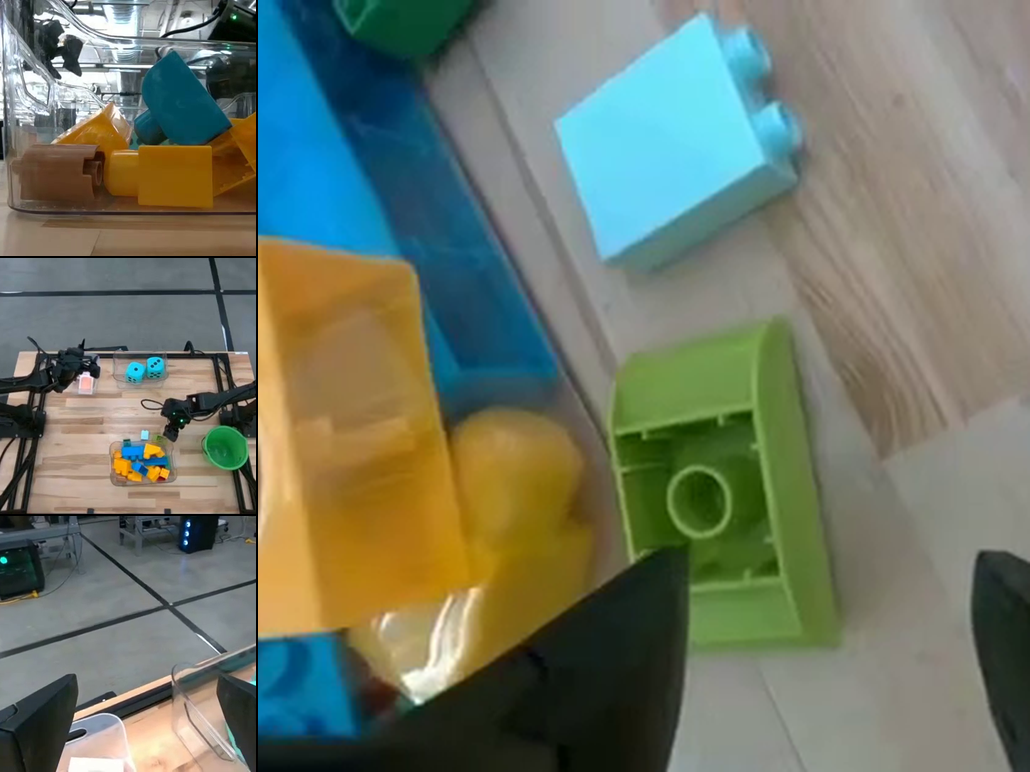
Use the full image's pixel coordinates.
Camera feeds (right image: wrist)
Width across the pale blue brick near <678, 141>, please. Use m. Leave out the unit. 0.043
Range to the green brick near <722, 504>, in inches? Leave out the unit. 5.7
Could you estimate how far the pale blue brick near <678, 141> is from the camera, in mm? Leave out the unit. 150
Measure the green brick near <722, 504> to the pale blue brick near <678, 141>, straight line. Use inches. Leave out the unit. 2.7
